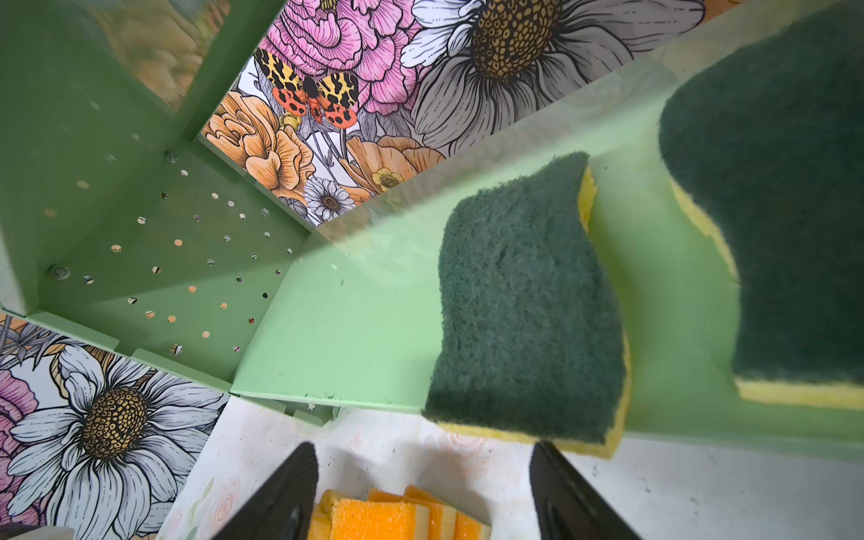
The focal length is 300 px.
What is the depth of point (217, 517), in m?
0.414
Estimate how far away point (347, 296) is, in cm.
24.2
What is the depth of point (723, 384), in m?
0.083
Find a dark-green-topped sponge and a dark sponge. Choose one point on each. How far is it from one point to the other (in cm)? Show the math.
Dark-green-topped sponge: pixel (532, 368), depth ≈ 9.7 cm
Dark sponge: pixel (763, 122), depth ≈ 8.9 cm
Gap across the image ≈ 9.5 cm
Depth gap = 9.7 - 8.9 = 0.8 cm
Straight-line distance = √(gap across the image² + depth gap²) = √(9.5² + 0.8²) = 9.5 cm
